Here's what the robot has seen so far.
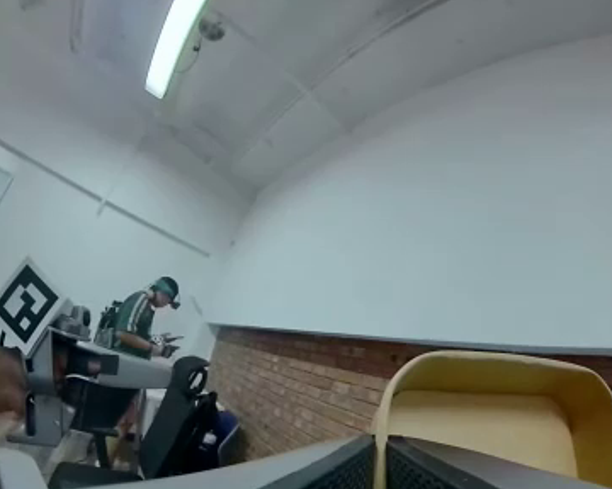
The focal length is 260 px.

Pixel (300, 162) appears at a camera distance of 2.77 metres.
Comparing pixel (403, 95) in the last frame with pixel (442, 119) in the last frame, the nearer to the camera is pixel (442, 119) in the last frame.
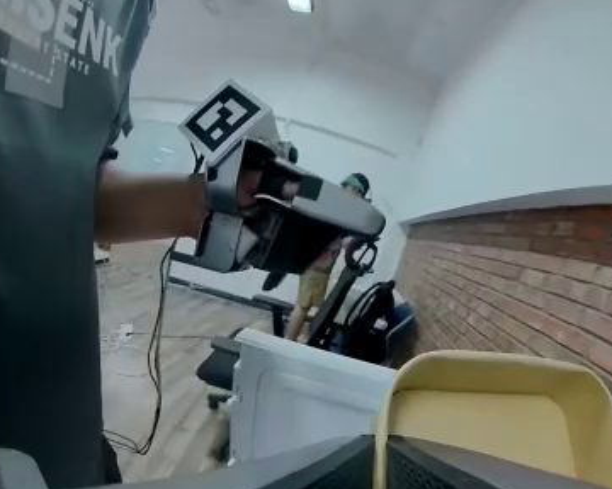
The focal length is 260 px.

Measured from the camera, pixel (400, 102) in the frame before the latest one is 1.82 metres away.
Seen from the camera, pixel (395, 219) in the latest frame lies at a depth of 2.59 metres.
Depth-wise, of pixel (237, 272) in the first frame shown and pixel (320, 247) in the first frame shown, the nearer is pixel (320, 247) in the first frame shown.
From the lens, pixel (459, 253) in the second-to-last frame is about 0.76 metres away.
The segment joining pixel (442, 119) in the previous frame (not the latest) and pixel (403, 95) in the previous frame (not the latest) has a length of 0.62 metres.
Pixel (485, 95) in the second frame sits 1.15 metres from the camera.
